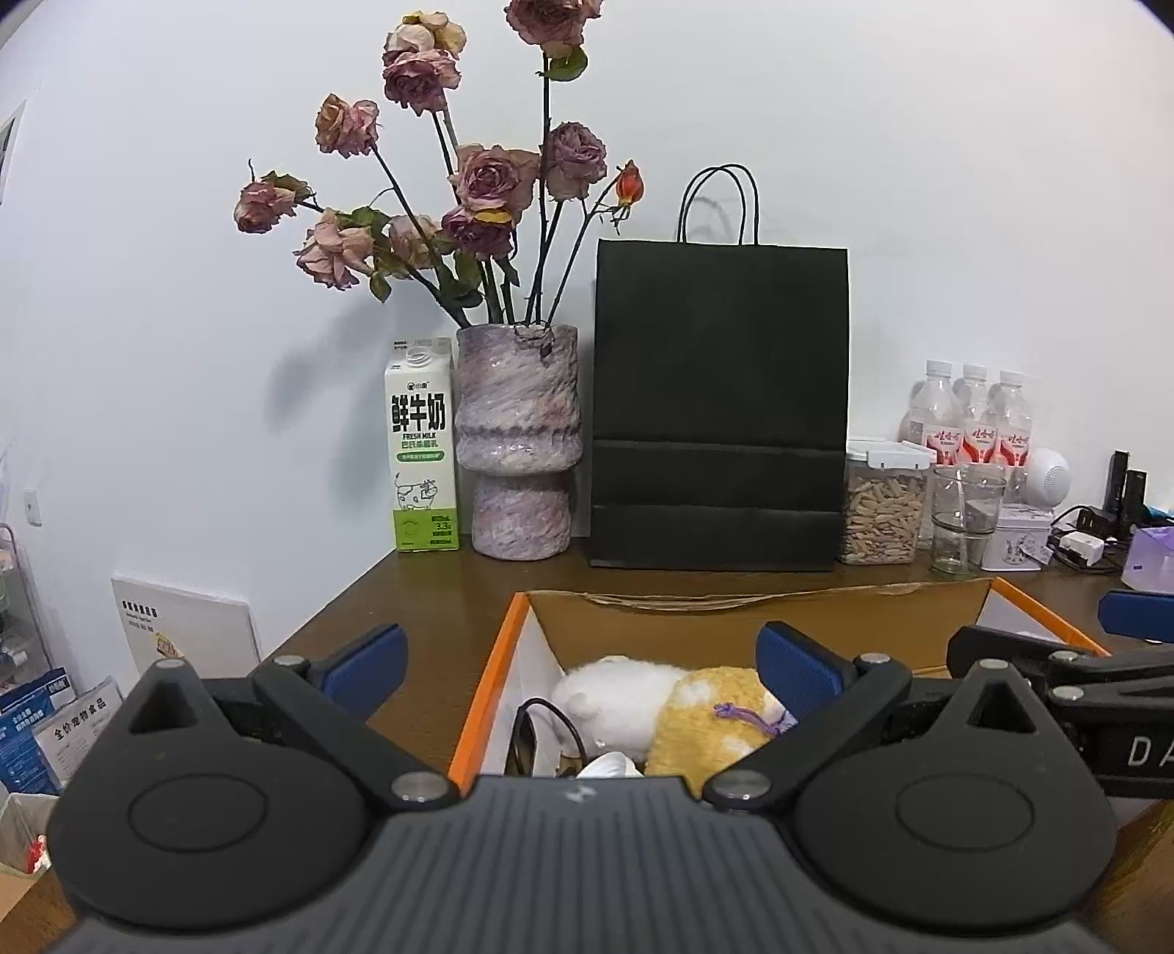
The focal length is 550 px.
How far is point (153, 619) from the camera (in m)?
0.80
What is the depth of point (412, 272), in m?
0.48
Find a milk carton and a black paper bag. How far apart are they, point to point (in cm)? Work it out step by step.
Milk carton: at (417, 379), depth ≈ 54.7 cm
Black paper bag: at (719, 435), depth ≈ 51.1 cm
Gap in the image plane ≈ 30.9 cm
Depth gap = 54.7 - 51.1 = 3.6 cm
Distance = sqrt(gap in the image plane^2 + depth gap^2) = sqrt(30.9^2 + 3.6^2) = 31.1 cm
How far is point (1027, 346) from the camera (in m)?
0.54
